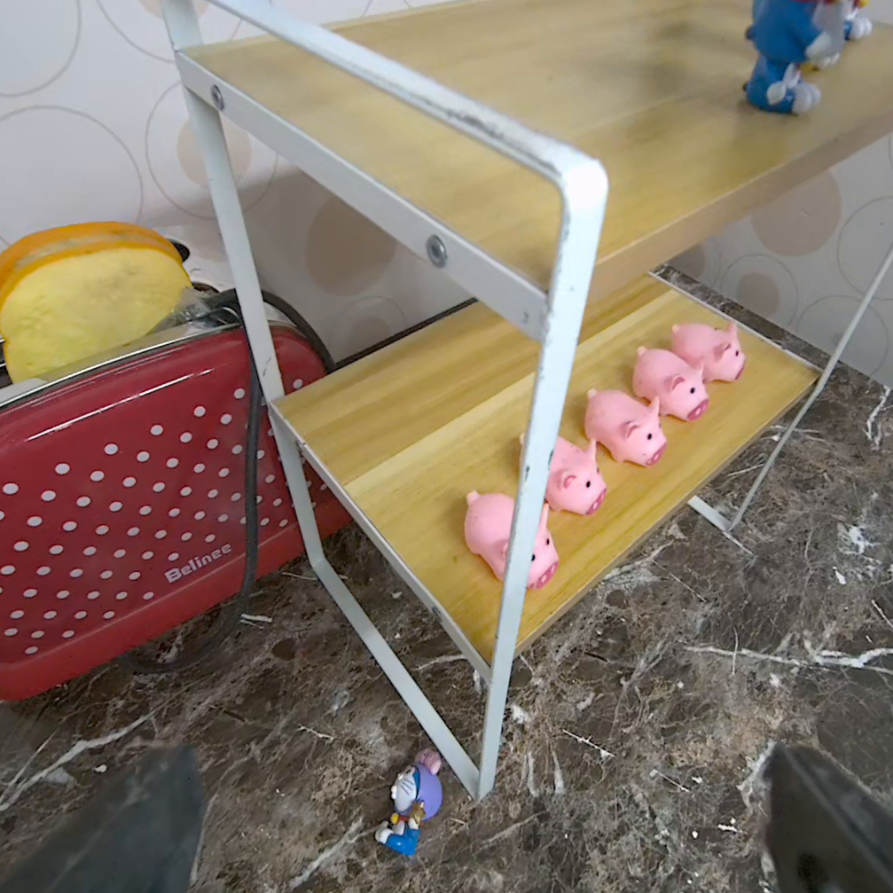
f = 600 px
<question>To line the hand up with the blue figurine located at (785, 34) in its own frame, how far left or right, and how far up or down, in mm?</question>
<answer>82 millimetres right / 107 millimetres up</answer>
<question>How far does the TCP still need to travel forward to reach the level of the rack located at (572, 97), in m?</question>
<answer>0.173 metres</answer>
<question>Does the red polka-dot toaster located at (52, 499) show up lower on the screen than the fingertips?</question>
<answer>no</answer>
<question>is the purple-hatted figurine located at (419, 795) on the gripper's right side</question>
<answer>no</answer>
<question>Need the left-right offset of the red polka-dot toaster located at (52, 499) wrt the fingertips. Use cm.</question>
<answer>22.8 centimetres left</answer>
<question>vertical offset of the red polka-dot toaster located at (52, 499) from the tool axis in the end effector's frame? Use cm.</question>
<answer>8.3 centimetres down</answer>
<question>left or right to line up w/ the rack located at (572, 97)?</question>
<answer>right</answer>
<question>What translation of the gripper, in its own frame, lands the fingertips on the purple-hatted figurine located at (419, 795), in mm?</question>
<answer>35 millimetres left / 236 millimetres down / 155 millimetres forward</answer>
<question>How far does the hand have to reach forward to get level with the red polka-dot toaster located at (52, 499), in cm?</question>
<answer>20.8 centimetres</answer>
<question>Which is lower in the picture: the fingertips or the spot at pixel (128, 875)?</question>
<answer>the spot at pixel (128, 875)</answer>
